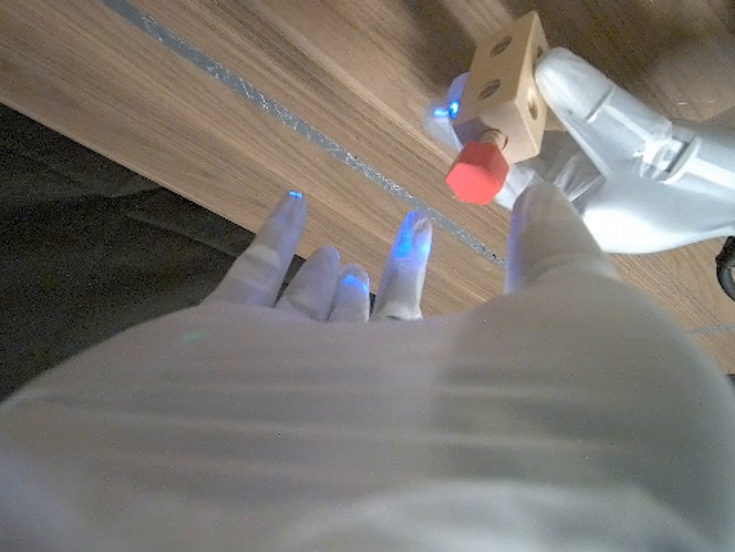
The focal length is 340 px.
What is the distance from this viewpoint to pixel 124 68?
13.86 inches

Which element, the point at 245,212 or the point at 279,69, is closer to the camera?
the point at 279,69

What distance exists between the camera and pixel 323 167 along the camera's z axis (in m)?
0.415

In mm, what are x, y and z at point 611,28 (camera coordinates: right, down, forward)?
(170, -159, 246)

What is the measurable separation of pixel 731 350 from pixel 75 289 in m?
1.019

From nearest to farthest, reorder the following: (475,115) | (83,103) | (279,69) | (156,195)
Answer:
(475,115)
(279,69)
(83,103)
(156,195)

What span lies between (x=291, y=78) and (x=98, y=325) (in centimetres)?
37.7

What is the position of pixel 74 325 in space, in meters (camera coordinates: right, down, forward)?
(-0.370, 0.058, 0.420)

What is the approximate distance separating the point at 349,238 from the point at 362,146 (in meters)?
0.174

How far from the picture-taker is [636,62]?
0.261m

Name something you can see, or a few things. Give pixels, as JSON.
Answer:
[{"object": "red-headed screw", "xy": [473, 174]}]

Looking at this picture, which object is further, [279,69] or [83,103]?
[83,103]

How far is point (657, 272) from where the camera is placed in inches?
18.03

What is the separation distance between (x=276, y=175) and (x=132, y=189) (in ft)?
0.763

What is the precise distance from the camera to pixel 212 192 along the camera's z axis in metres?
0.504

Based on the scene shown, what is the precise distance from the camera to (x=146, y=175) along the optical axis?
0.500m

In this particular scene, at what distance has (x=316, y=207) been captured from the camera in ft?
1.595

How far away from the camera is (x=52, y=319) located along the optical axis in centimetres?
41.0
